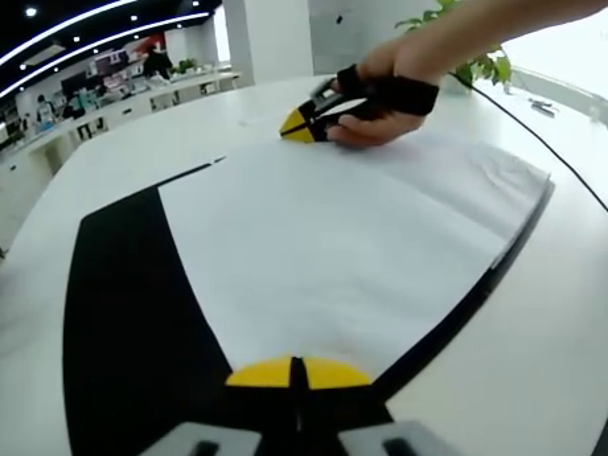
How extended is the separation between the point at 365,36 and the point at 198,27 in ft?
15.916

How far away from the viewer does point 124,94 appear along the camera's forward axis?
9.851ft

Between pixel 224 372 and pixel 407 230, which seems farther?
pixel 407 230

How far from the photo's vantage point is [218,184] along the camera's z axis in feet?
0.907

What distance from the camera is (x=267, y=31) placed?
2282 mm

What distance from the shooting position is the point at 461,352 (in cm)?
11.5

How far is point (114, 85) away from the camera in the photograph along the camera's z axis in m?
3.365

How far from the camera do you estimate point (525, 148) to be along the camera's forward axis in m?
0.331

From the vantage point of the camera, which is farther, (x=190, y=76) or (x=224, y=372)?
(x=190, y=76)

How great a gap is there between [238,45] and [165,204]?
9.671 feet

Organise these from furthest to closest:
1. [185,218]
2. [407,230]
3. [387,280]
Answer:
1. [185,218]
2. [407,230]
3. [387,280]

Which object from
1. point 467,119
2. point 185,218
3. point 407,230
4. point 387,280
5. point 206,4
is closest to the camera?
point 387,280

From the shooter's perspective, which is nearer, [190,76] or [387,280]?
[387,280]

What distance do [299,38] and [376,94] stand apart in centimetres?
295.6

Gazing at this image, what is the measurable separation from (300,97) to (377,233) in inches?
22.67

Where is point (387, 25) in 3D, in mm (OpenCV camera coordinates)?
(896, -2132, 2268)

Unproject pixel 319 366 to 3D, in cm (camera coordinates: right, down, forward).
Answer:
(0.6, 5.2, 9.6)

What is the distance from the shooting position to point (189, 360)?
0.408 ft

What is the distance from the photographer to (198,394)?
0.109 metres

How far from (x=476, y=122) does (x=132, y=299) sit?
586mm

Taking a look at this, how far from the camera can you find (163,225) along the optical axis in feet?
0.753

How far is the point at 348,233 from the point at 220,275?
0.297ft

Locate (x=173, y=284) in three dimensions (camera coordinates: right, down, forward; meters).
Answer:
(-0.087, 0.038, 0.170)
